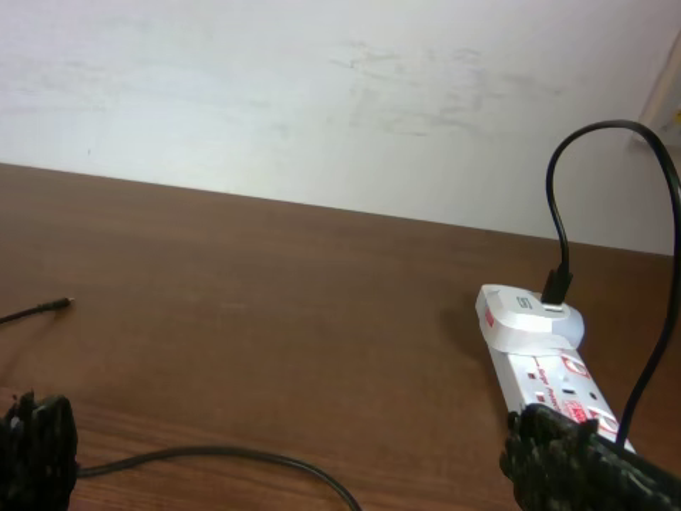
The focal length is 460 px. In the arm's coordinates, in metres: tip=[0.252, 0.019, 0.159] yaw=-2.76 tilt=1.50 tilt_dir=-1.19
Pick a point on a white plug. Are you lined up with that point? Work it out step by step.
White plug: pixel (532, 331)
Where the gripper would land, going straight down: below the image
Gap right in the image ≈ 0.186 m
Gap up in the image ≈ 0.211 m
Image right, in the arm's axes = (cos(yaw), sin(yaw)) = (cos(-2.76), sin(-2.76)) = (-0.928, -0.372)
Image up, in the arm's axes = (-sin(yaw), cos(yaw)) = (0.372, -0.928)
Move = gap right × image right + gap up × image up = 0.186 × (-0.928, -0.372) + 0.211 × (0.372, -0.928) = (-0.094, -0.265) m
Goal = tip + move = (0.252, 0.019) + (-0.094, -0.265) = (0.158, -0.246) m
Distance to move = √((-0.094)² + (-0.265)²) = 0.281 m
Lined up (within 0.02 m)? 0.281 ≥ 0.02, so no
